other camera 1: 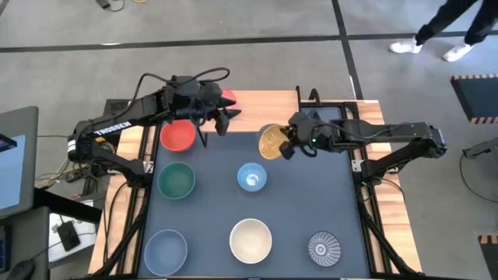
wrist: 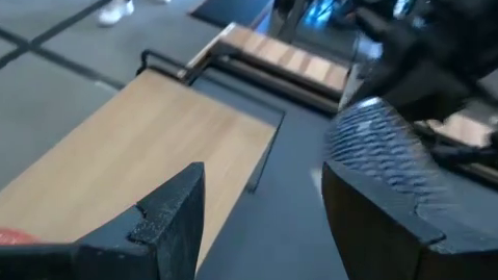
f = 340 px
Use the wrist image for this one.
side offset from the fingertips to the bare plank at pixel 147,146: left: 11 centimeters
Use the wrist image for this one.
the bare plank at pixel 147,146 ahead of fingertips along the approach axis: 25 centimeters
